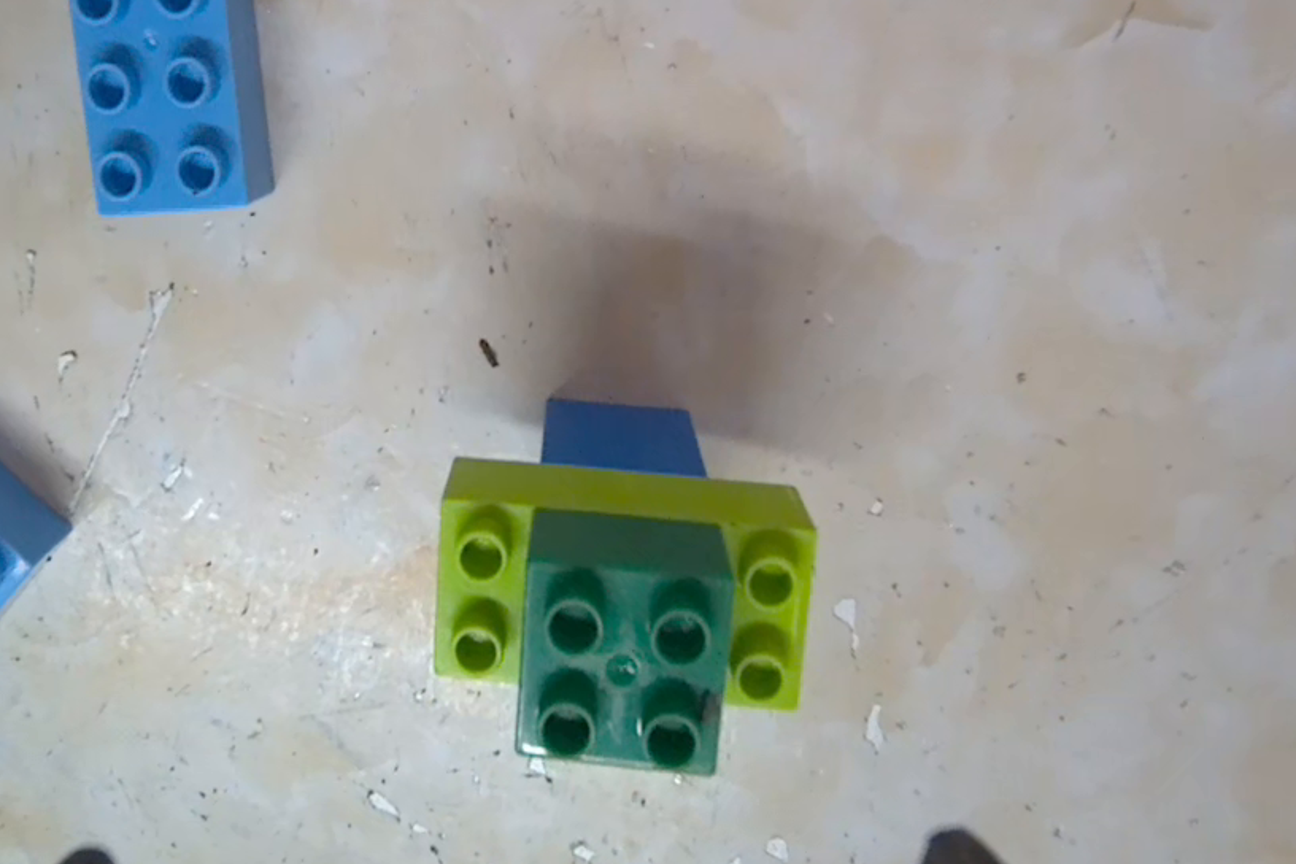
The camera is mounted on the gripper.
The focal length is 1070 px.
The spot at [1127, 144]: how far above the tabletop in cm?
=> 0.0 cm
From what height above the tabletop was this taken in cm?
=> 23.0 cm
